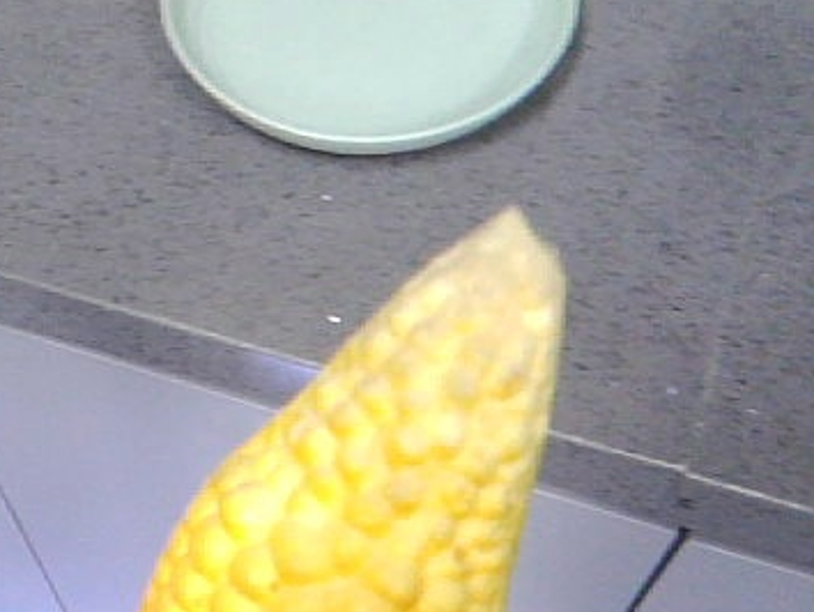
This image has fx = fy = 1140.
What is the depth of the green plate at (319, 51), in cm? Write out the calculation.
Real span ≈ 18.2 cm
Edge pixels: (175, 51), (564, 51)
Apparent span = 564 - 175 = 389 px
Distance = focal length × real span / apparent span = 1140 × 18.2 / 389 = 53.3 cm
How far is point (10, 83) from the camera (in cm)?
56.1
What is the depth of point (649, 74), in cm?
55.0
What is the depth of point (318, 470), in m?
0.10
